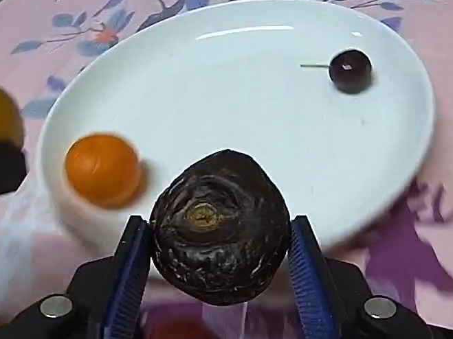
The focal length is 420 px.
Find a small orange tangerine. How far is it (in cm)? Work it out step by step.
Location: (104, 172)
Edge pixels: (71, 145), (136, 192)
Size in the image = √((136 - 71)² + (192 - 145)²) = 80 px
True size ≈ 4.7 cm
Distance = focal length · true size / size in the image = 420 · 4.7 / 80 = 24.7 cm
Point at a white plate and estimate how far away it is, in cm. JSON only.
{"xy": [211, 79], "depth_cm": 32.7}
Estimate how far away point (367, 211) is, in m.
0.175
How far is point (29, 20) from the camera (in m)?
0.507
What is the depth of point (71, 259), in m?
0.231
